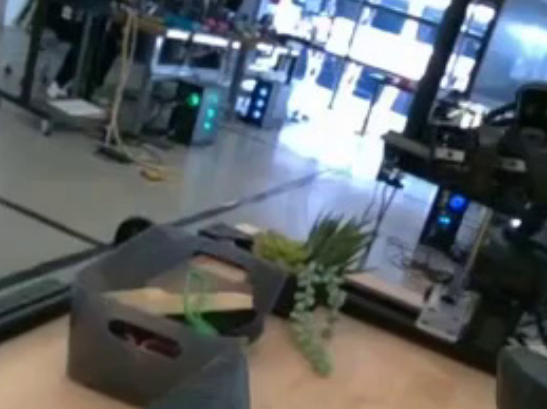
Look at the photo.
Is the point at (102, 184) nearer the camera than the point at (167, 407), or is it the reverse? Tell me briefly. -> The point at (167, 407) is the nearer one.
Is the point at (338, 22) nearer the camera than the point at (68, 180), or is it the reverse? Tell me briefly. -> The point at (68, 180) is the nearer one.
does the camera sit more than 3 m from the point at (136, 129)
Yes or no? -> Yes.
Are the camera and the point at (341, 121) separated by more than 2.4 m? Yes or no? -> Yes.
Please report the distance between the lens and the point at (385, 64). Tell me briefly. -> I'd say 5.38 m.
